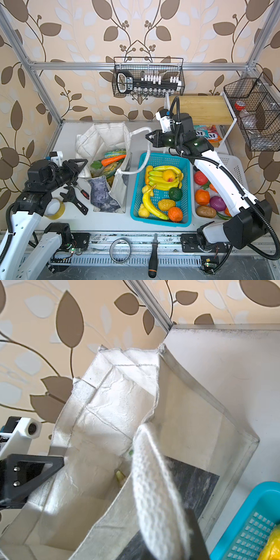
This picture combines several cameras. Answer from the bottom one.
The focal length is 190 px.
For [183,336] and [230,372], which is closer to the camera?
[230,372]

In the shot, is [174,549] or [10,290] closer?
[174,549]

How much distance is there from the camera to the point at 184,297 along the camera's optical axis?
611 millimetres

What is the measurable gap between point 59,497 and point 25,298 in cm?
51.3

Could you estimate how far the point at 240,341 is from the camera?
50.1cm

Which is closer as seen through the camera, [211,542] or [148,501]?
[148,501]

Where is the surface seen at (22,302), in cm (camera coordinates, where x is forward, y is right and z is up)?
(57.6, -30.9, 29.8)

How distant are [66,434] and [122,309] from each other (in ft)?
1.786

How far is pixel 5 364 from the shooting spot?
1.985 ft

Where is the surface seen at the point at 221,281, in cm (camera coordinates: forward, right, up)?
(46.9, 21.5, 34.5)

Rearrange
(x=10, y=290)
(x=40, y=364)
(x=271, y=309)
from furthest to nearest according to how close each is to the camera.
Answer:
(x=40, y=364), (x=10, y=290), (x=271, y=309)

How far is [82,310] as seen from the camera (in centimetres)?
65.0

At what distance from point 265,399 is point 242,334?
222 mm

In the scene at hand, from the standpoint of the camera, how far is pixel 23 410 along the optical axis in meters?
0.669

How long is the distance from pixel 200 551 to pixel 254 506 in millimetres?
236

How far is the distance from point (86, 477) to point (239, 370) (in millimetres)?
421

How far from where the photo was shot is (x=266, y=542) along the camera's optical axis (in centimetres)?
28.7

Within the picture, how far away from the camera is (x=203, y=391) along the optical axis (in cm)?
23.2

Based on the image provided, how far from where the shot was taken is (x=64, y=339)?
0.654m

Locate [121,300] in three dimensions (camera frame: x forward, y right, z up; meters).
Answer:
(0.700, -0.061, 0.403)

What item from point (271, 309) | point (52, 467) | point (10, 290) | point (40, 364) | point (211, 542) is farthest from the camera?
point (40, 364)

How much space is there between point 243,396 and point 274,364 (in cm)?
9.9

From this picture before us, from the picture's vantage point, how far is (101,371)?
0.322 metres
